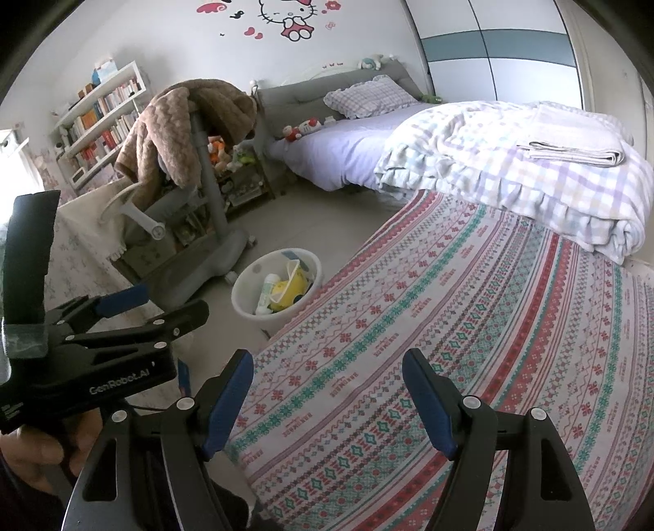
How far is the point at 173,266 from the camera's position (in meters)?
1.238

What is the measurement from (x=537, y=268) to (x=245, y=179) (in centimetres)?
177.3

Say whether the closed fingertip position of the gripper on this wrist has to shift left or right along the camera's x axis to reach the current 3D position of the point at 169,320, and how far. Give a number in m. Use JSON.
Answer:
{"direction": "left", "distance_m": 0.098}

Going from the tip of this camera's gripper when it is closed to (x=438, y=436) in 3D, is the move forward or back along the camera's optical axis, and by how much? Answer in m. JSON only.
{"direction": "back", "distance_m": 0.062}

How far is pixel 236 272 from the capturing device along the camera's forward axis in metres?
1.118

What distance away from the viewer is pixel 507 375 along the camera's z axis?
0.210 meters

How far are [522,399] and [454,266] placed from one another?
0.218m

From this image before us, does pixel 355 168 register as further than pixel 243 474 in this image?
Yes

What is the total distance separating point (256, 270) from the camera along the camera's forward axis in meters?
0.522

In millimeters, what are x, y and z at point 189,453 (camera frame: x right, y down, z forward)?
(-39, 46, 51)

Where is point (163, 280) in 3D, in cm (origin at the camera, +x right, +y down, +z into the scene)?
(-91.5, -4.1, 118.0)

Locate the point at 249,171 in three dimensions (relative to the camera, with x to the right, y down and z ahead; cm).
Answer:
(-56.6, -82.5, 159.4)

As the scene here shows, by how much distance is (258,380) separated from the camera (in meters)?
0.301

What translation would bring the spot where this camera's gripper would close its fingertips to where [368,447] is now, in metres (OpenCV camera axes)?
(0.038, 0.119, 0.080)

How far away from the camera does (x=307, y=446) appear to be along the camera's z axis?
0.737 ft

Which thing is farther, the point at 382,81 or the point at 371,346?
the point at 382,81

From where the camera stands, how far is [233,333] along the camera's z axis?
838 millimetres

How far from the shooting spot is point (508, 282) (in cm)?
29.2

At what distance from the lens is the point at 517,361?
0.215 meters

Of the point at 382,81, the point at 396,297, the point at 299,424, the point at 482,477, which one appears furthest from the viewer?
the point at 382,81

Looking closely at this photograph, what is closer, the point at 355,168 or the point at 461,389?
the point at 461,389

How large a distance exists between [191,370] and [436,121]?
1061 millimetres

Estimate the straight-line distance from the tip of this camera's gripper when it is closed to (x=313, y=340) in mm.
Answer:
202

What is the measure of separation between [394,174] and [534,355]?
52.6cm

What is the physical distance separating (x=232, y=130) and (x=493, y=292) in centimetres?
111.7

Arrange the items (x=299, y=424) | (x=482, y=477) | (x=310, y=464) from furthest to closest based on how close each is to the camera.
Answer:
(x=299, y=424), (x=310, y=464), (x=482, y=477)

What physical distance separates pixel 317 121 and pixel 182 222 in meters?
1.137
